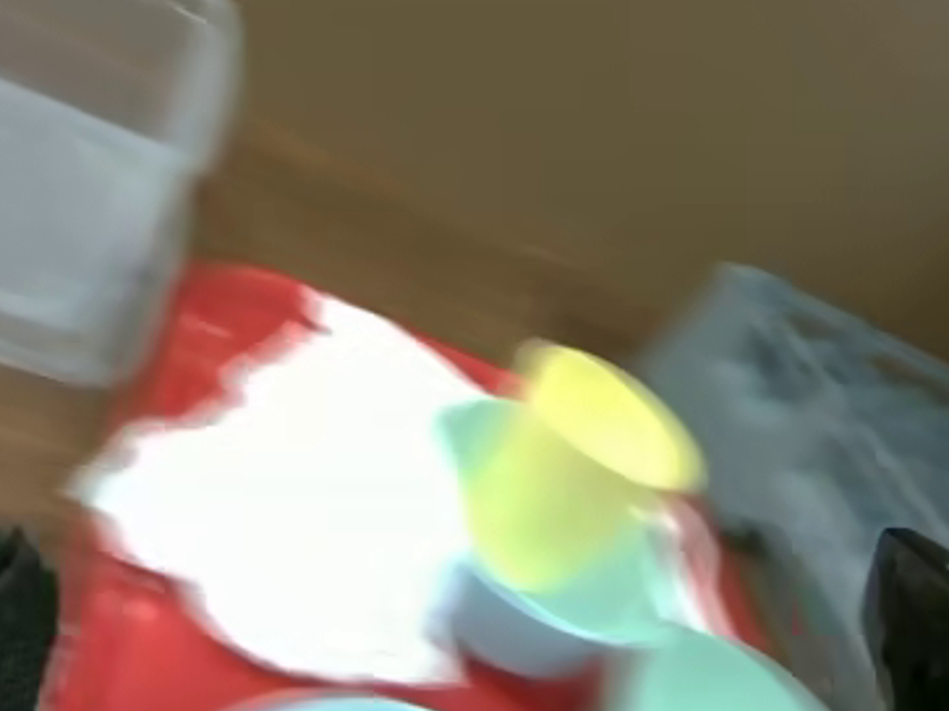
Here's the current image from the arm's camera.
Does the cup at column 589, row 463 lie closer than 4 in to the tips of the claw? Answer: no
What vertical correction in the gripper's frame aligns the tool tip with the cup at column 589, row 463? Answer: 5.1 in down
